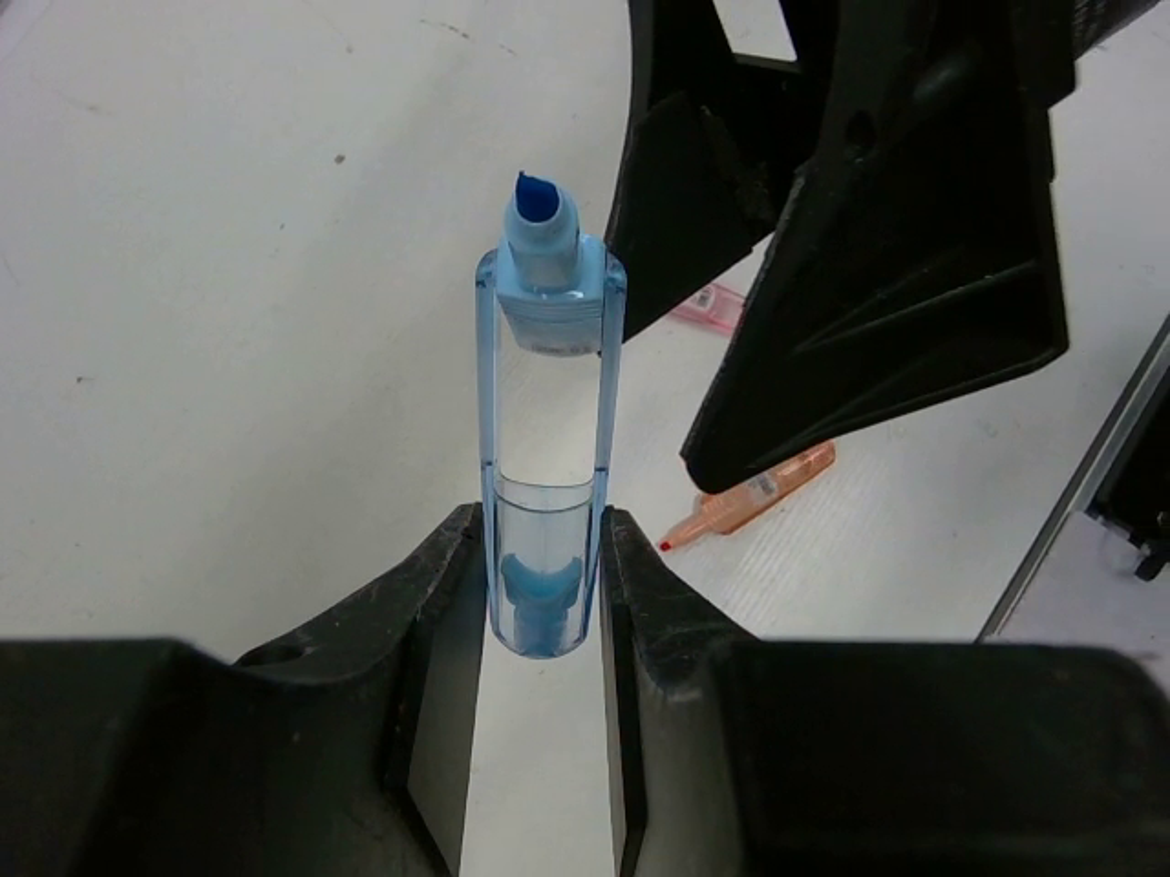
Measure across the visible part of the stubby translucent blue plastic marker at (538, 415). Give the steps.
Physical size ≈ 2.5 cm
Endpoints: (479, 412), (614, 421)
Size in pixels = √((614 − 479)² + (421 − 412)²) = 135 px
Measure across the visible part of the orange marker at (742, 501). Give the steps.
Physical size ≈ 10.7 cm
Endpoints: (663, 537), (830, 463)
Size in pixels = √((830 − 663)² + (537 − 463)²) = 183 px
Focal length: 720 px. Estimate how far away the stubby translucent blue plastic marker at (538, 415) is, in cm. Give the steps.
Depth = focal length × physical size / size in pixels = 720 × 2.5 / 135 = 13.3 cm
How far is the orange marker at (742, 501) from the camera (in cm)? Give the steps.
Depth = focal length × physical size / size in pixels = 720 × 10.7 / 183 = 42.1 cm
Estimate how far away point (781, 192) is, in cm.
21.8
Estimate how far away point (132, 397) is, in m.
0.430
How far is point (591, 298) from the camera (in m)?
0.123
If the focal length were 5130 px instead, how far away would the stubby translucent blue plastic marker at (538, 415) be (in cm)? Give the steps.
Depth = focal length × physical size / size in pixels = 5130 × 2.5 / 135 = 95.0 cm
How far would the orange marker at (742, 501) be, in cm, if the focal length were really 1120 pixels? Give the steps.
Depth = focal length × physical size / size in pixels = 1120 × 10.7 / 183 = 65.5 cm
